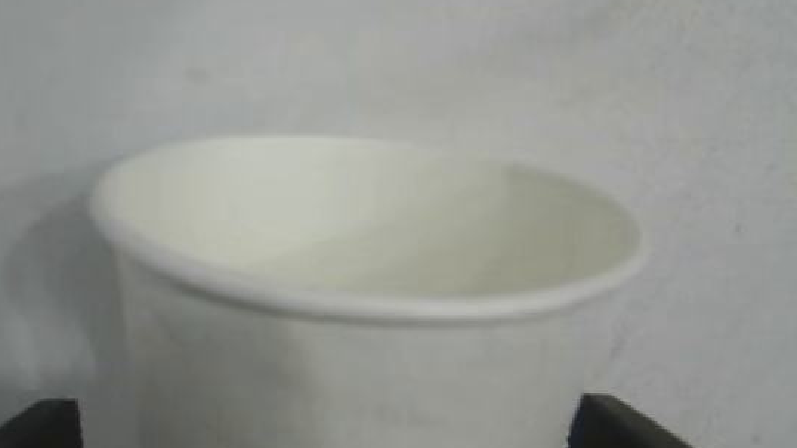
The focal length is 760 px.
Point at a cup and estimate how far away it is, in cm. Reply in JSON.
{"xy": [368, 321], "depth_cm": 7.0}
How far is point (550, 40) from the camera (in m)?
0.126
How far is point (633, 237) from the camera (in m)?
0.133
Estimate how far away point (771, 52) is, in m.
0.126
